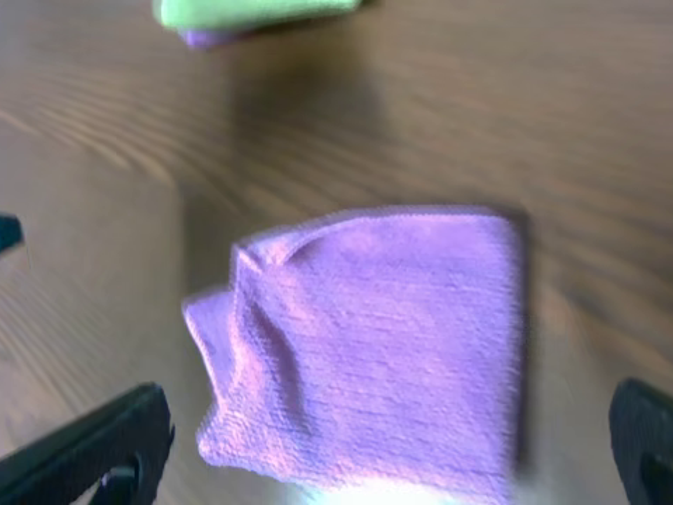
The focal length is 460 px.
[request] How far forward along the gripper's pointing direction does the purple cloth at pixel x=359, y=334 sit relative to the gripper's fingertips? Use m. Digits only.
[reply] 0.104
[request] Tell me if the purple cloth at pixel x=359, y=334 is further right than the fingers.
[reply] no
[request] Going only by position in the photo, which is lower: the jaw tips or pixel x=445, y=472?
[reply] pixel x=445, y=472
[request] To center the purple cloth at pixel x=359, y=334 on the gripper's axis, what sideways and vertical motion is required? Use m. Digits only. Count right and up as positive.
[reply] -0.011, -0.052
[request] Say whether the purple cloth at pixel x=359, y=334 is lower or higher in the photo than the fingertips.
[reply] higher
